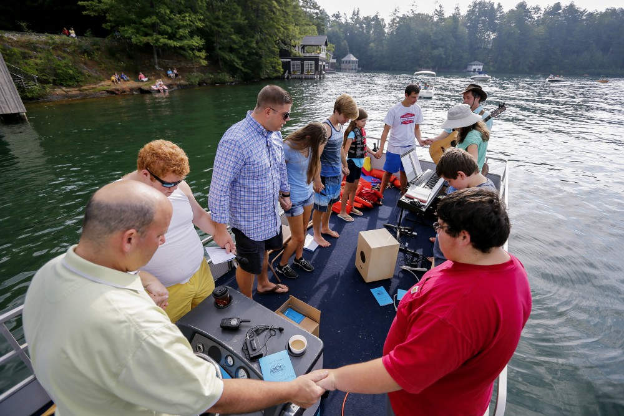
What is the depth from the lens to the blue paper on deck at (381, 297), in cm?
335.0
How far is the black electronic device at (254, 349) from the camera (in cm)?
170.9
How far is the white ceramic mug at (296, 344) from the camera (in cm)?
177.3
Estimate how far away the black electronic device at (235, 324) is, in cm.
183.7
